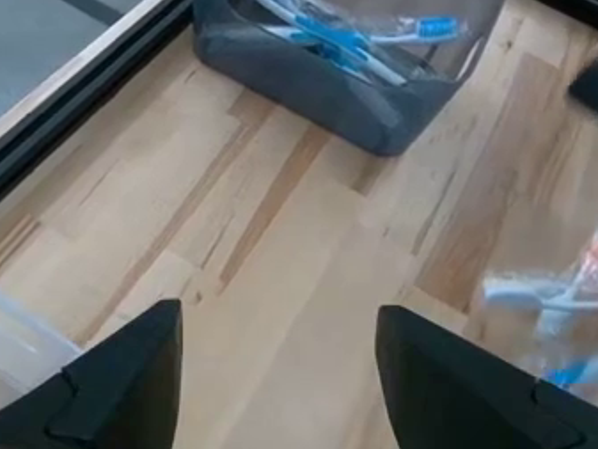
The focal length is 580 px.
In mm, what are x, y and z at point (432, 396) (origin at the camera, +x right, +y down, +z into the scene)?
(19, 25, 85)

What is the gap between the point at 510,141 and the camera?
1.529ft

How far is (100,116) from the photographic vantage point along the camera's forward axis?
0.37 metres

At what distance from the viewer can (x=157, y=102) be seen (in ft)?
1.29

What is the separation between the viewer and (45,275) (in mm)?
304

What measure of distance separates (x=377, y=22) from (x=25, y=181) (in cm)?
28.0

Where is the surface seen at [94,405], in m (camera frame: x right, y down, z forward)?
(-0.024, 0.021, 0.065)

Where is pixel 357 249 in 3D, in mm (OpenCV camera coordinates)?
(36, 16, 371)

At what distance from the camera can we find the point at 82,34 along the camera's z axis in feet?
5.29

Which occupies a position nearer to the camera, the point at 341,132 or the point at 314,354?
the point at 314,354

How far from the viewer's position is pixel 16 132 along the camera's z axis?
0.33 meters

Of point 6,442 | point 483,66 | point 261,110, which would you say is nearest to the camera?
point 6,442

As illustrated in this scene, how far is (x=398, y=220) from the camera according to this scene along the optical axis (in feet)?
1.29

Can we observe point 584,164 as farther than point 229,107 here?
Yes

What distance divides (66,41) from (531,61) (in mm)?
1408

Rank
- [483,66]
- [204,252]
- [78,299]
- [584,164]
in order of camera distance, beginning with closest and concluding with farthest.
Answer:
[78,299]
[204,252]
[584,164]
[483,66]

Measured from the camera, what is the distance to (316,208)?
1.246 ft

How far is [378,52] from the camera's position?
1.413 ft

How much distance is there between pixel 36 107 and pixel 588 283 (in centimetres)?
37.4

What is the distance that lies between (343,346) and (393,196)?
12.1cm

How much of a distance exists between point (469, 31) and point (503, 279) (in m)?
0.18

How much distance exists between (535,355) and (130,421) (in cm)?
34.2

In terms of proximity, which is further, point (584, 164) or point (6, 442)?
point (584, 164)
